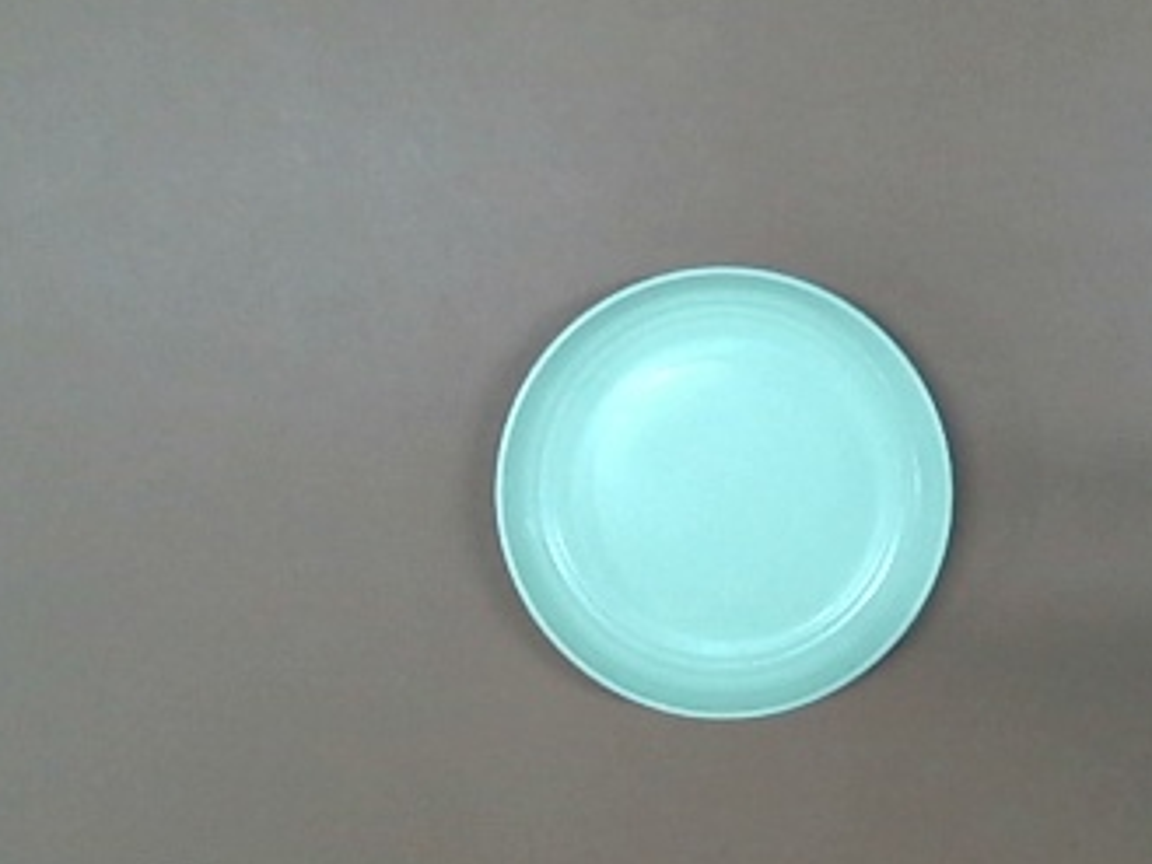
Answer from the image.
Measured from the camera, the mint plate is 24.1 inches away.
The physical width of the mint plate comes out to 7.9 inches.
